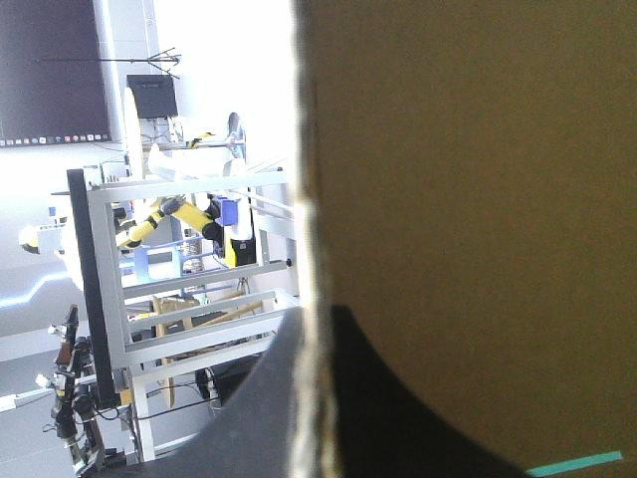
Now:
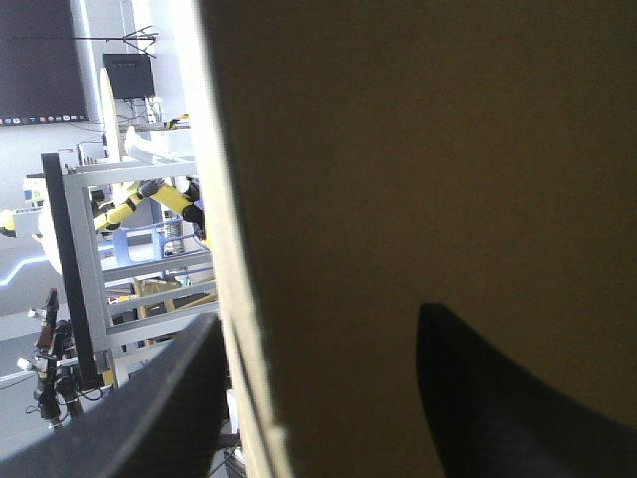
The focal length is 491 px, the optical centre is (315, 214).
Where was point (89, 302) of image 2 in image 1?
[109, 318]
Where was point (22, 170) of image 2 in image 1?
[46, 188]
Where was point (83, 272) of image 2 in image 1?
[104, 288]
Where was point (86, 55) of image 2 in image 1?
[111, 76]
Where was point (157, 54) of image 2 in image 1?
[180, 75]
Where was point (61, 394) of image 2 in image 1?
[78, 413]
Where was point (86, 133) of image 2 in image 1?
[109, 153]
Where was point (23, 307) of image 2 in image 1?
[44, 323]
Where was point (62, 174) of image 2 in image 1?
[86, 190]
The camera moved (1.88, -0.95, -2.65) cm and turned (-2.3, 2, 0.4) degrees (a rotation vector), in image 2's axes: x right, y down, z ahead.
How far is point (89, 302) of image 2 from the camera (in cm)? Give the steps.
Same point in image 1: (109, 318)
Lens distortion: small
Without the rotation = (109, 318) rotated by (2.3, -2, -0.4) degrees = (91, 301)
Parallax in x = 91 - 89 = 2 px, too small to triangulate
Depth by eye ≈ 193.3 cm
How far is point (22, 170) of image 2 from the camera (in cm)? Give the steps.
Same point in image 1: (46, 188)
Lens distortion: small
Without the rotation = (46, 188) rotated by (2.3, -2, -0.4) degrees = (22, 169)
Parallax in y = 169 - 170 = -1 px, too small to triangulate
Depth by eye ≈ 494.1 cm
